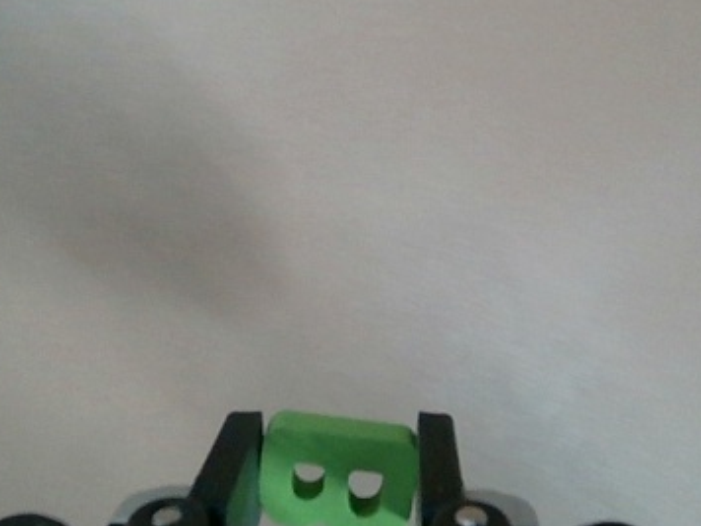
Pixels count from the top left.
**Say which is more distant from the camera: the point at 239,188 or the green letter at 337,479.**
point at 239,188

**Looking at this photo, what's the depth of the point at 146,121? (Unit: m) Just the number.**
0.217

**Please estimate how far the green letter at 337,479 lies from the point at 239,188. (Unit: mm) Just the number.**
104

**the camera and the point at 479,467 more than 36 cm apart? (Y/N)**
N.

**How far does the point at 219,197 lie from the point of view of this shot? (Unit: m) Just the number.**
0.225

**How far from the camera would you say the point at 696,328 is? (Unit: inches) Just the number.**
10.1

